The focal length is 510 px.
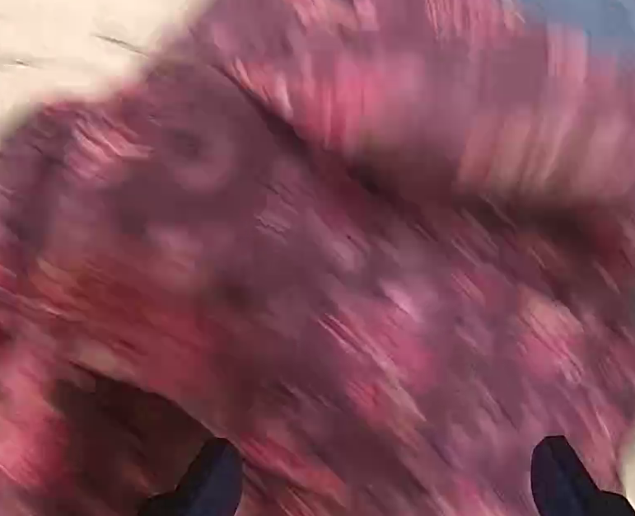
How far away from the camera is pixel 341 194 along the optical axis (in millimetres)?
192

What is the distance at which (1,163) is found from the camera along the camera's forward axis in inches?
4.92

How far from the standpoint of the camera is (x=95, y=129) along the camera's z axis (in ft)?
0.476

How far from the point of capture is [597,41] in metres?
0.258

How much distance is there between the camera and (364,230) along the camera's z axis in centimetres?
19.2

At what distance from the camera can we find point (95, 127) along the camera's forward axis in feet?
0.476

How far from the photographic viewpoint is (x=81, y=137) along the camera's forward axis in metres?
0.141

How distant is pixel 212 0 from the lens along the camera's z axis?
18.6 centimetres

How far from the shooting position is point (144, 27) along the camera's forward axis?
0.551 feet
